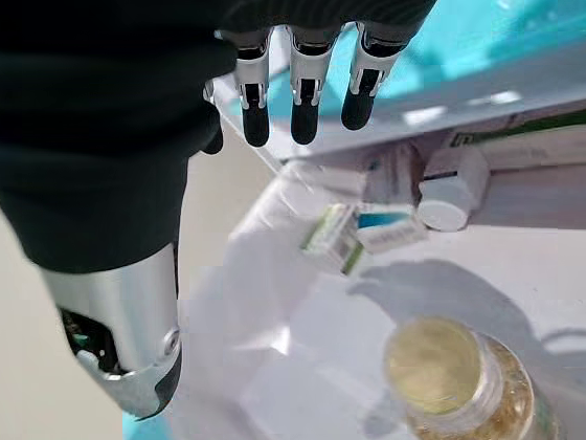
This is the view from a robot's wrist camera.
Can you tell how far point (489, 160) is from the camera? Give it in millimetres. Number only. 284
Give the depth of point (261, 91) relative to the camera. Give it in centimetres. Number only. 12
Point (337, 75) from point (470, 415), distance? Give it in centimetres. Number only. 19
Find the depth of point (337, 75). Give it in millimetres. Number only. 205
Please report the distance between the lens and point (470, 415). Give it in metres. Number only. 0.13
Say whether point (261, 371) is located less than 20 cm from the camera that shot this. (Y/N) N.
